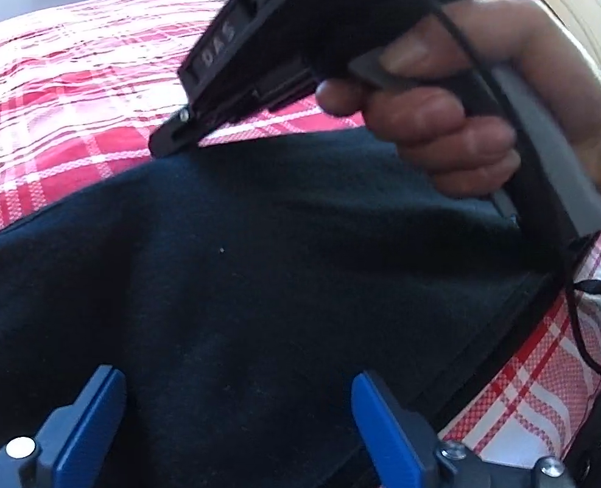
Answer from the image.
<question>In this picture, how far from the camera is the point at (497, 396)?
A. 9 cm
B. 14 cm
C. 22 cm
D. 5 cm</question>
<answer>B</answer>
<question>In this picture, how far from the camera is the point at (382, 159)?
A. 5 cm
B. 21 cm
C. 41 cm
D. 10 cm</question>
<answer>B</answer>
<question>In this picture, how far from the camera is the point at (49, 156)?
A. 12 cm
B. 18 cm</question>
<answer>B</answer>
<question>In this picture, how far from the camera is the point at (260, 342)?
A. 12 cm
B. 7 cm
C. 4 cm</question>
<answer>A</answer>
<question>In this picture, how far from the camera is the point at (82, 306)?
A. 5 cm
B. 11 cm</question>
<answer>B</answer>
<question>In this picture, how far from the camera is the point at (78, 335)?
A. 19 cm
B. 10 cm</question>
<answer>B</answer>
